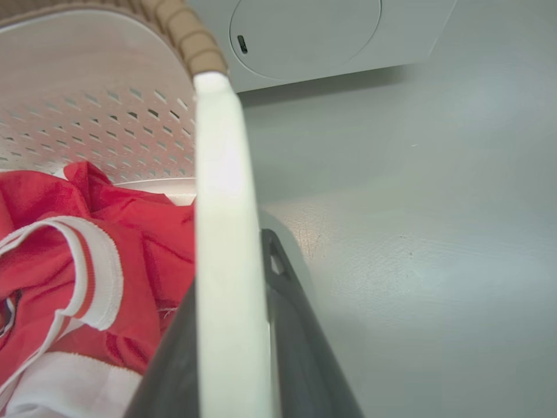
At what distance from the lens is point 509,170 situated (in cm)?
26.4

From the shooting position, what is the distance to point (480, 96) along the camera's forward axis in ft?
0.941

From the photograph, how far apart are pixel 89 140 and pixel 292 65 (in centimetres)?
18.1

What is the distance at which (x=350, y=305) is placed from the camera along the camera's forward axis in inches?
9.99

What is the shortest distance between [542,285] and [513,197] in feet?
0.246

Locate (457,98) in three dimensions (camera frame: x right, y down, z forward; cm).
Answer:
(17.0, -10.5, 29.1)

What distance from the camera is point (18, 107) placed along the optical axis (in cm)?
18.1

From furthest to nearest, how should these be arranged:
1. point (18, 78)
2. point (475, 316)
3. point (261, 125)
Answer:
point (261, 125), point (475, 316), point (18, 78)

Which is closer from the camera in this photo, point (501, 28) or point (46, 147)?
point (46, 147)

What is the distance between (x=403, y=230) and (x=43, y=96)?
0.295 meters

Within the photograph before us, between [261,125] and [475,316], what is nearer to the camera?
[475,316]

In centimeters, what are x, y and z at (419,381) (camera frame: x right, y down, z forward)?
(11.1, 13.6, 22.0)

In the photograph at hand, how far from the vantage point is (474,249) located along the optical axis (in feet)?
0.827

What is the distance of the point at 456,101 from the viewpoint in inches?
11.43

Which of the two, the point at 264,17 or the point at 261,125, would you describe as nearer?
the point at 264,17

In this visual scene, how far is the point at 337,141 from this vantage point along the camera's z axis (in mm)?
303

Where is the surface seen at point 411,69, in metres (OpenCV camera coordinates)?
(0.133, -0.139, 0.308)

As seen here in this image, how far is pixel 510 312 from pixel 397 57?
0.770 feet

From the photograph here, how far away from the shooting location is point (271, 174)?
30.1 centimetres

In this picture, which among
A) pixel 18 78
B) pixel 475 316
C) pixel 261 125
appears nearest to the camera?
pixel 18 78

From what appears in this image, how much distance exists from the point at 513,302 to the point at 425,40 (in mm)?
226

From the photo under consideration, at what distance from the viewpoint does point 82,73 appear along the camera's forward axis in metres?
0.166

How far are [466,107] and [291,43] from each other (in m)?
0.176
